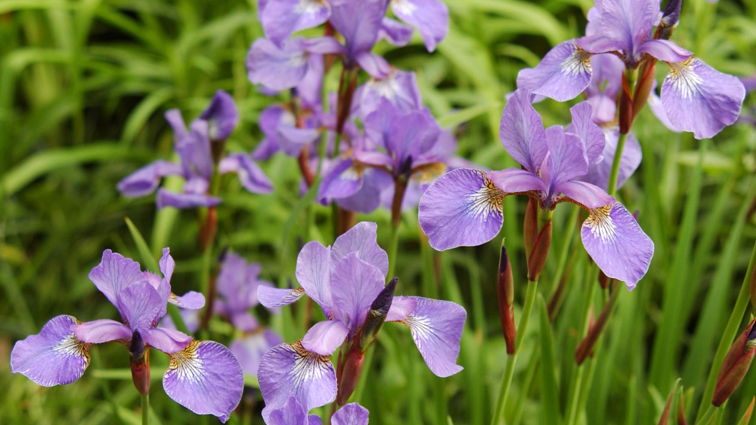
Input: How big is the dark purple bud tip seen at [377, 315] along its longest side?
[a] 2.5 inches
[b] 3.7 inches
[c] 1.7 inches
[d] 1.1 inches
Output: [d]
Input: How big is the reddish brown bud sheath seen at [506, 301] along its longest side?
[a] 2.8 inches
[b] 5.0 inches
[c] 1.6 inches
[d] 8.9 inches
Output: [c]
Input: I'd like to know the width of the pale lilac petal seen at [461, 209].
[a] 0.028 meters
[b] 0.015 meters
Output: [a]
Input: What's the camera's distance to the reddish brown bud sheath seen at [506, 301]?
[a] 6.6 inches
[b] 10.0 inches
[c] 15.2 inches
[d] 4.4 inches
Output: [c]
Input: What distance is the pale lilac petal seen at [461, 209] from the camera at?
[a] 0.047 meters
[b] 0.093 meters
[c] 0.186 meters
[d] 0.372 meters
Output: [d]
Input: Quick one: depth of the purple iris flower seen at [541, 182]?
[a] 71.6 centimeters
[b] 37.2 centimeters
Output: [b]
